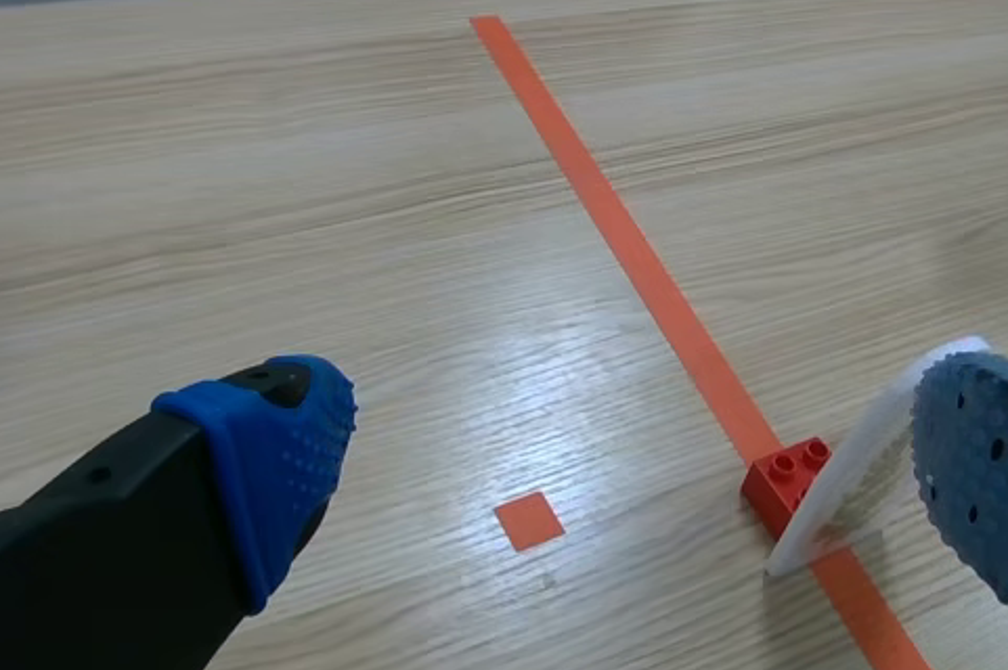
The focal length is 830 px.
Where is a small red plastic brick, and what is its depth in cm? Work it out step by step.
Position in the image: (778, 478)
Opposite edges: (756, 515), (801, 442)
Span in pixels = sqrt((801 - 756)**2 + (515 - 442)**2) = 86 px
Actual span ~ 3.3 cm
Distance from the camera = focal length * actual span / span in pixels = 830 * 3.3 / 86 = 31.8 cm
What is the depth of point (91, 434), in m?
0.303
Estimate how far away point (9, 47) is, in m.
0.433
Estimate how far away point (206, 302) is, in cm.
34.7
